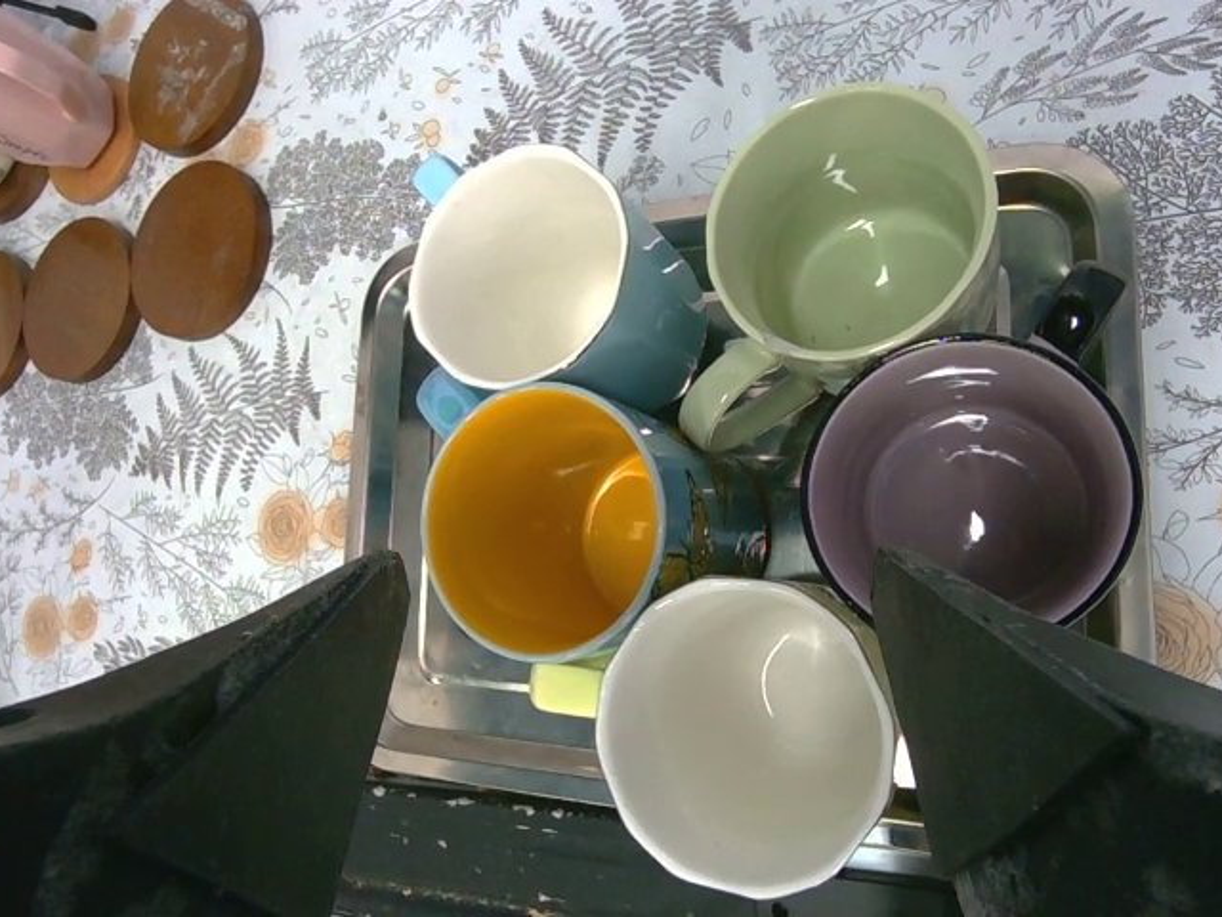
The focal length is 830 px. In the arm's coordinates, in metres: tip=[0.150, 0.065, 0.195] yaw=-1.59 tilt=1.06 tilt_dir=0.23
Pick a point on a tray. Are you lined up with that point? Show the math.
Tray: at (1075, 191)
Spot straight below the gripper: (760, 571)
Offset right in the image: about 0.090 m
Offset up in the image: about 0.137 m
Image right, in the arm's axes = (cos(yaw), sin(yaw)) = (cos(-1.59), sin(-1.59)) = (-0.019, -1.000)
Image up, in the arm's axes = (-sin(yaw), cos(yaw)) = (1.000, -0.019)
Move = offset right * image right + offset up * image up = 0.090 * (-0.019, -1.000) + 0.137 * (1.000, -0.019) = (0.135, -0.093) m
New position = tip + move = (0.150, 0.065) + (0.135, -0.093) = (0.285, -0.028) m
Length of the move = sqrt(0.135^2 + (-0.093)^2) = 0.164 m
Lined up (within 0.02 m)? 0.164 >= 0.02, so no
